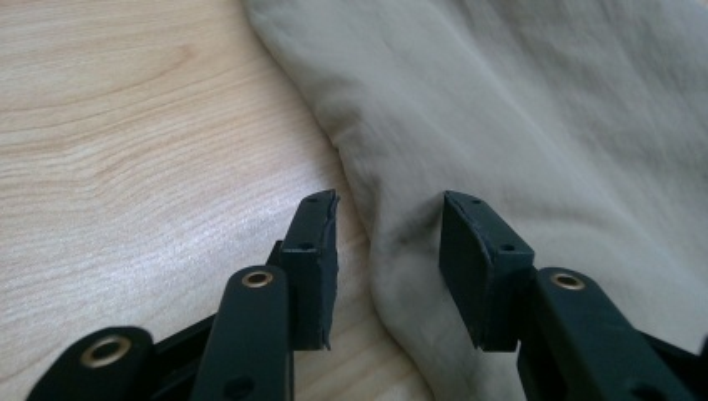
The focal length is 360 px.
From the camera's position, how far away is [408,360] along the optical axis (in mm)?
103

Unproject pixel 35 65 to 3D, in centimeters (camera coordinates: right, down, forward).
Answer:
(-11.8, -5.0, 13.4)

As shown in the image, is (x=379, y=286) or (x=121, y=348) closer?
(x=121, y=348)

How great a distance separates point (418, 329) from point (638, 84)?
6.67 inches

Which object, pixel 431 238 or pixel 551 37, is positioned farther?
pixel 551 37

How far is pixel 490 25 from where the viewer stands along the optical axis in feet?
0.56

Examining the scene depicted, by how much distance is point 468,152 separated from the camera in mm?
128

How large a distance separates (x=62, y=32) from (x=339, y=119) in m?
0.12

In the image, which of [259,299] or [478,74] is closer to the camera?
[259,299]

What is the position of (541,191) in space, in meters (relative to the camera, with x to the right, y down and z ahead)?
(0.068, -0.003, 0.130)

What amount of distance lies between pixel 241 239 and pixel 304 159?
3.8 centimetres

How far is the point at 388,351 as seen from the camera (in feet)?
0.36

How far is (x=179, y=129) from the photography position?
0.13 meters

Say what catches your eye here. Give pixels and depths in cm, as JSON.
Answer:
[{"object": "shorts", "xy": [520, 109], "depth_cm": 16.1}]

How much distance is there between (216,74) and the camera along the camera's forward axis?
0.15m

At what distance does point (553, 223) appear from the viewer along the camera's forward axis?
0.416ft

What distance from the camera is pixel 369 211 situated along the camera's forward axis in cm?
11.1

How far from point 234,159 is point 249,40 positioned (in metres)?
0.06
